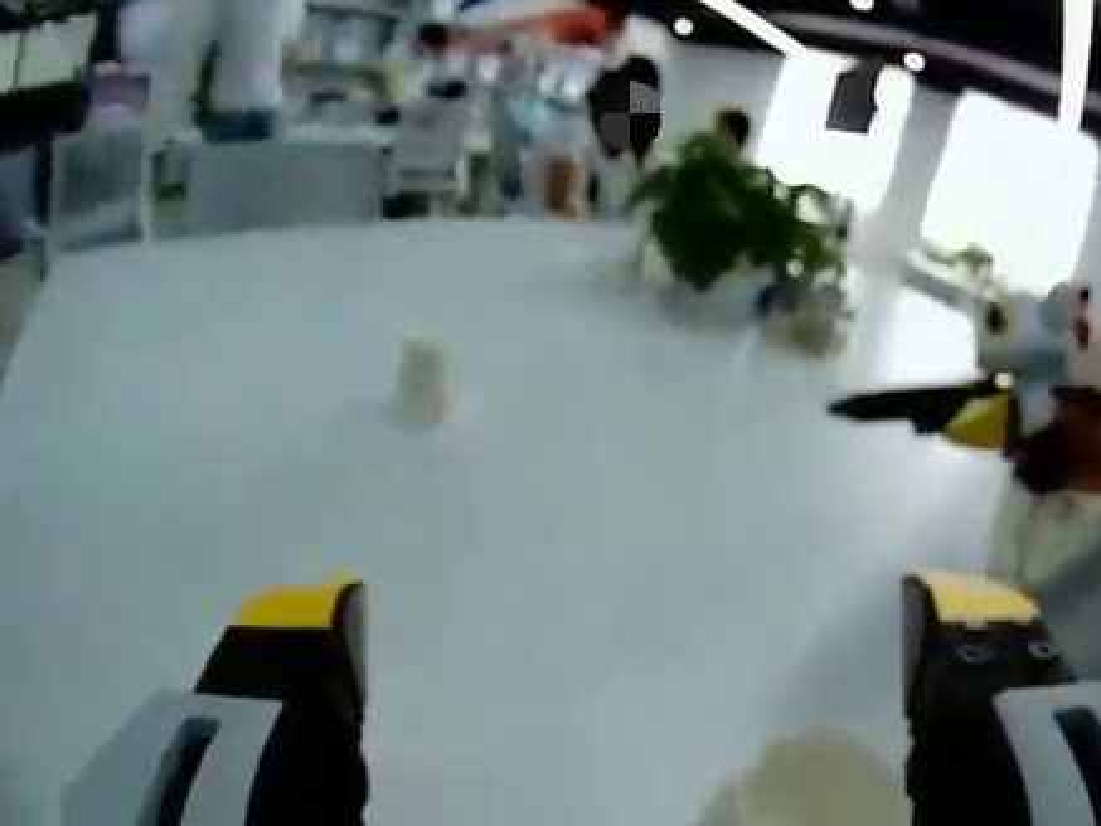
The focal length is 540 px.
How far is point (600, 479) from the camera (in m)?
0.46
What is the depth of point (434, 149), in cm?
269.2
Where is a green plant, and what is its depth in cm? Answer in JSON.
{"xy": [724, 215], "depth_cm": 77.6}
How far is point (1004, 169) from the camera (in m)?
3.98
